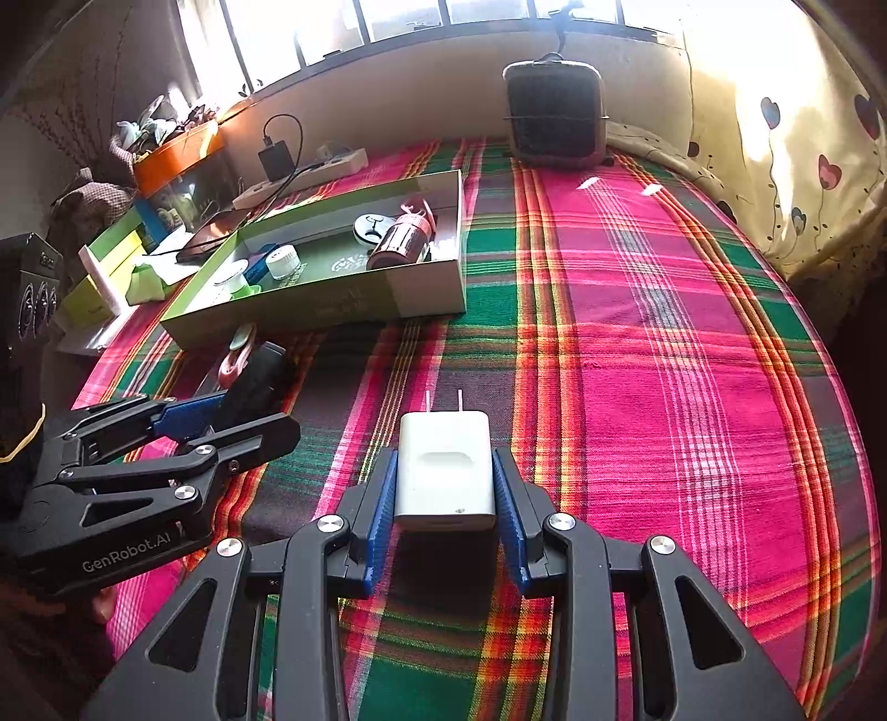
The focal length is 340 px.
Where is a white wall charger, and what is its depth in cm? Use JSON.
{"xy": [444, 454], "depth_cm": 11.2}
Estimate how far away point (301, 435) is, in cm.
15.7
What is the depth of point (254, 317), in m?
0.197
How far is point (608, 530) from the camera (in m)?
0.102
